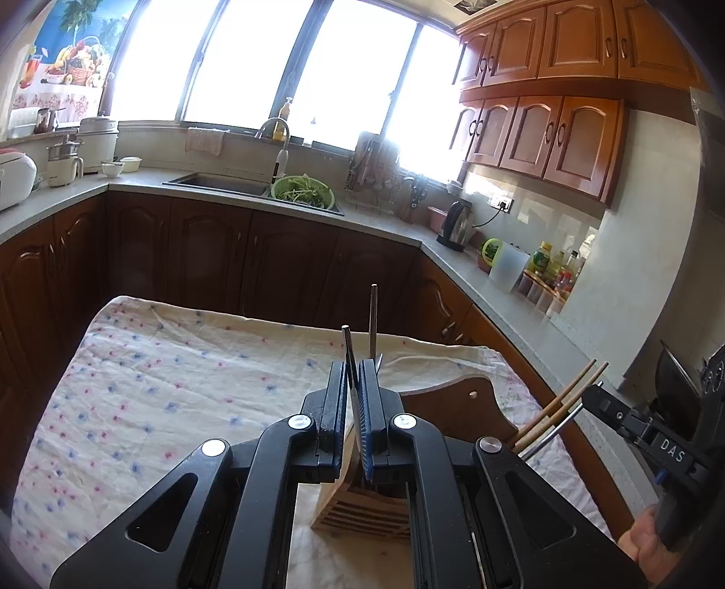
What's the distance from my viewpoint to the spot at (x=154, y=170)?
A) 1788 mm
B) 1131 mm
B
I'm trying to tell which is farther from the camera, the slatted wooden utensil holder @ (x=363, y=512) or the flowered cloth @ (x=181, y=385).
A) the flowered cloth
B) the slatted wooden utensil holder
A
Need depth of the brown wooden board @ (x=453, y=408) from the camera.
A) 182 mm
B) 87 mm
A
